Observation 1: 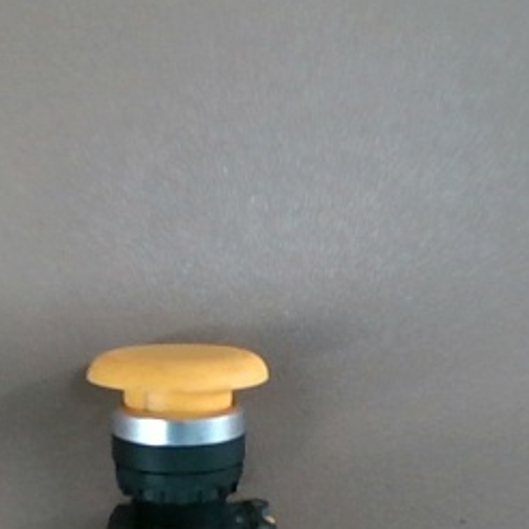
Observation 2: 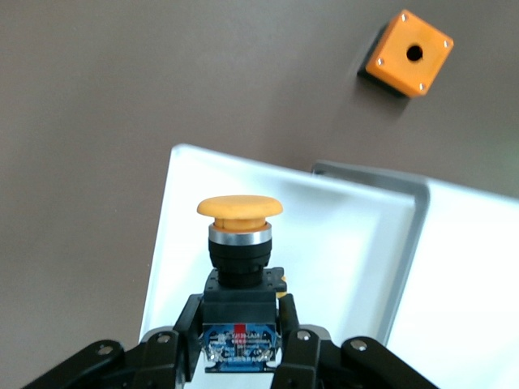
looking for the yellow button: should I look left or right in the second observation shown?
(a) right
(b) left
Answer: a
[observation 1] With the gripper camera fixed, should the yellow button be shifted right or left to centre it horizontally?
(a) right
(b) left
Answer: a
